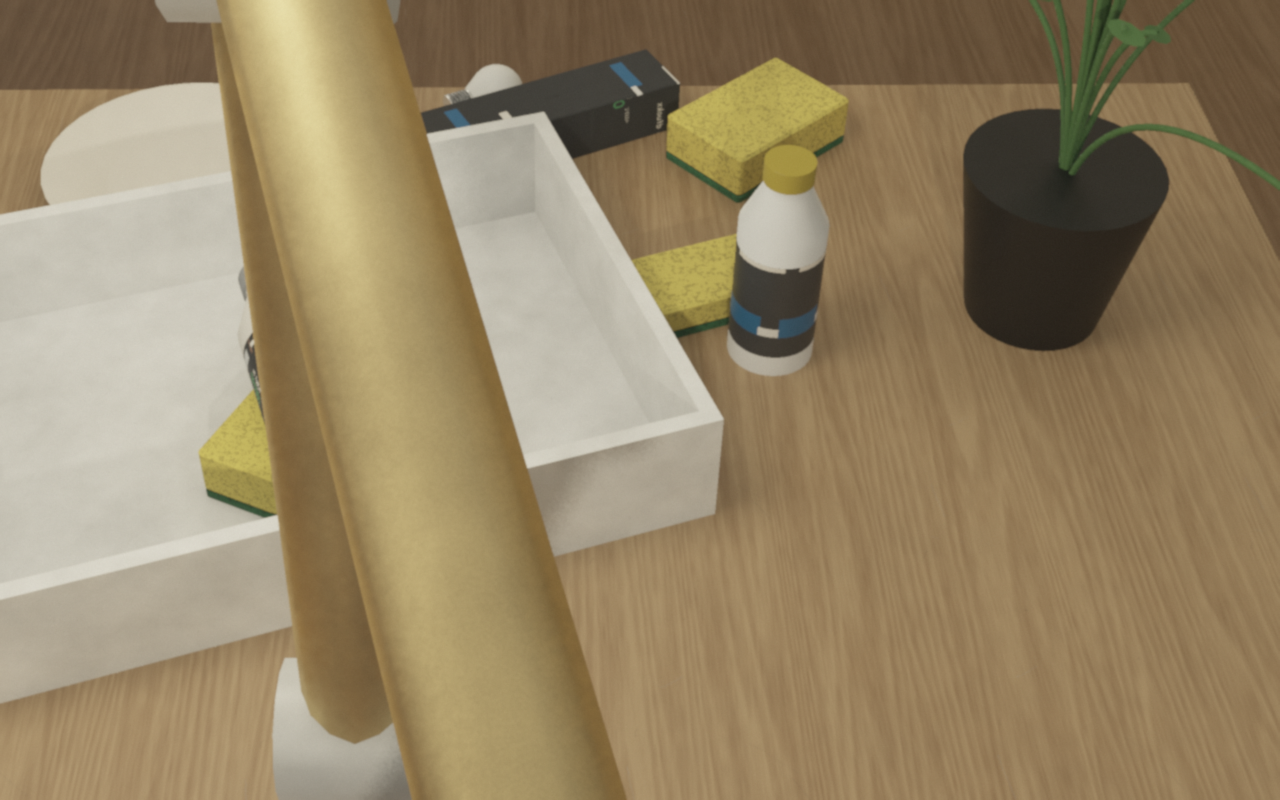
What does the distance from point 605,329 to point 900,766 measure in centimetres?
34.1

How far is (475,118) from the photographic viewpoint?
1.174 metres

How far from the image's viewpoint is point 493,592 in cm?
38.1

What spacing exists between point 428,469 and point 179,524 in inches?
23.49

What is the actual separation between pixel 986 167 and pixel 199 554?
0.510m

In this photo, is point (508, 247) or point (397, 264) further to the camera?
point (508, 247)

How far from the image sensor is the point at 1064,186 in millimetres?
1021

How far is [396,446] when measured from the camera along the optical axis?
39.7 cm

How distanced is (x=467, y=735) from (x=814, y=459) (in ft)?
2.151

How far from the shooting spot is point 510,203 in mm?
1148

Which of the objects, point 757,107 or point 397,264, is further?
point 757,107

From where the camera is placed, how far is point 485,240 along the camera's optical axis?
113.7cm

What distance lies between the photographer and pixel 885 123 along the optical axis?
4.114 feet

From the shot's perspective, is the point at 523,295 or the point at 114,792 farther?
the point at 523,295

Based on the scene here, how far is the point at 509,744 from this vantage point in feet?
1.196

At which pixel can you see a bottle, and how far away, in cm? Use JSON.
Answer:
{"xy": [778, 267], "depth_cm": 99.7}

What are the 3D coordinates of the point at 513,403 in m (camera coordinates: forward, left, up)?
(1.028, 0.075, -0.002)

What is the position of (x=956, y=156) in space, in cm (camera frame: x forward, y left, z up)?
(122.7, -22.5, 17.3)
